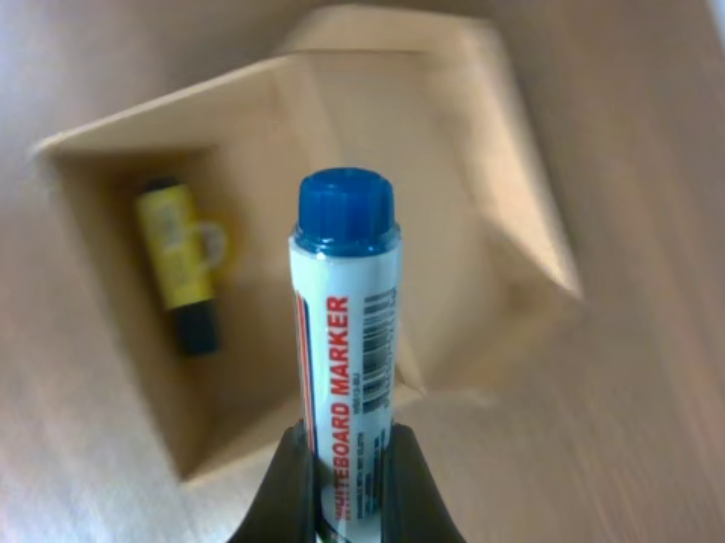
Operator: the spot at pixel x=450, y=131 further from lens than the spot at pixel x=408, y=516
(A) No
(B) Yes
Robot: B
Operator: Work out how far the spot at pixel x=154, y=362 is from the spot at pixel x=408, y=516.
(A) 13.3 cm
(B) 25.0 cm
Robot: B
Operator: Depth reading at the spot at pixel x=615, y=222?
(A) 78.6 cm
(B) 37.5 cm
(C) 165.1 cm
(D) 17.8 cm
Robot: B
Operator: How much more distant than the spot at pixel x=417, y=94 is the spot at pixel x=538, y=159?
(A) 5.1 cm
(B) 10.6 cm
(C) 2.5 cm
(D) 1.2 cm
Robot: A
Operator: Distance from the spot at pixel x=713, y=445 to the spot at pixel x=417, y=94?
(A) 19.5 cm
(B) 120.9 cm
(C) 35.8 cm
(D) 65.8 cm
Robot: C
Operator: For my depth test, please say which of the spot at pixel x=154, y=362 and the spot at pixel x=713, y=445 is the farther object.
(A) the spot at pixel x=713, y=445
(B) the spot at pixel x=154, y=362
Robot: A
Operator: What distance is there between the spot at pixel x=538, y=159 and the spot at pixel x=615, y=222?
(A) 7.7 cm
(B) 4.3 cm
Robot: A
